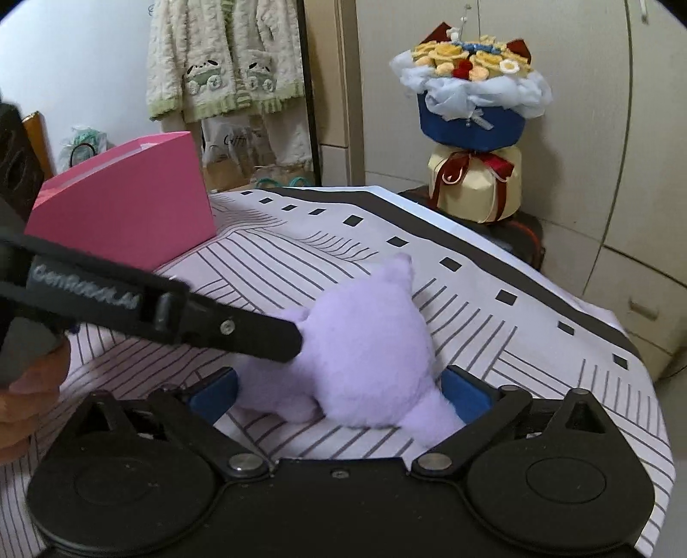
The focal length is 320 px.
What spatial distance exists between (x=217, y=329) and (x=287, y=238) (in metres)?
0.191

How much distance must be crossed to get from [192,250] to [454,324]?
242 millimetres

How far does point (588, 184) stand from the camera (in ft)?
1.664

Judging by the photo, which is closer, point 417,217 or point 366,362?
point 366,362

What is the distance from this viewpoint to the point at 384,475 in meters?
0.054

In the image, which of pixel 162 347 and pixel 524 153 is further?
pixel 524 153

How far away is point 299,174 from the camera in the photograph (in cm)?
116.7

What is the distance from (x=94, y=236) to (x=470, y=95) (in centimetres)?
50.9

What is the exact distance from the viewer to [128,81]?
0.979 metres

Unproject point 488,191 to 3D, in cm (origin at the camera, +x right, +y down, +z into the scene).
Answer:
(26.7, -19.3, 50.7)

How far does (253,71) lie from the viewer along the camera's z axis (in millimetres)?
828

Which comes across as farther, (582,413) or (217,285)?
(217,285)

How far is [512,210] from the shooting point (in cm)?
55.1

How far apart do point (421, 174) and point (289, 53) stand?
1.993 ft

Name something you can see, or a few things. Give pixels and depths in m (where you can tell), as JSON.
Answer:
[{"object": "flower bouquet", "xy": [472, 112], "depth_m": 0.406}, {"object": "knitted cardigan", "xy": [223, 60], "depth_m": 0.738}, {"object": "wardrobe doors", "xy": [601, 129]}]

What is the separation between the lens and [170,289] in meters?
0.085

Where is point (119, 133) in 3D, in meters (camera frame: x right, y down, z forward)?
(-1.038, -0.780, 1.091)

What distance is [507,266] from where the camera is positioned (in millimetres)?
259
